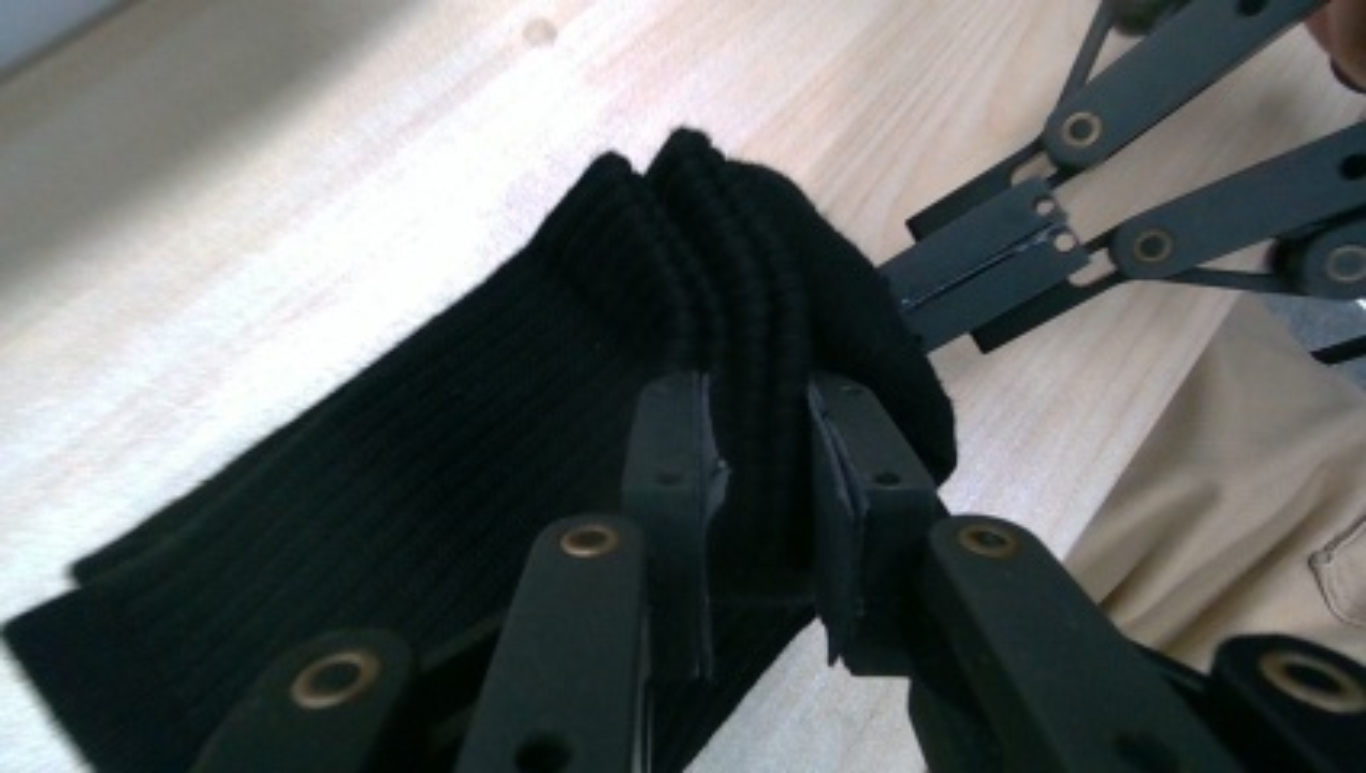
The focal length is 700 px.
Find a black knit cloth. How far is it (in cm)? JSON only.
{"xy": [368, 523], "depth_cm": 9.3}
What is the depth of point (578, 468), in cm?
10.0
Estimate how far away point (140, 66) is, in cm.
11.7
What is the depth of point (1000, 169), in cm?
11.8
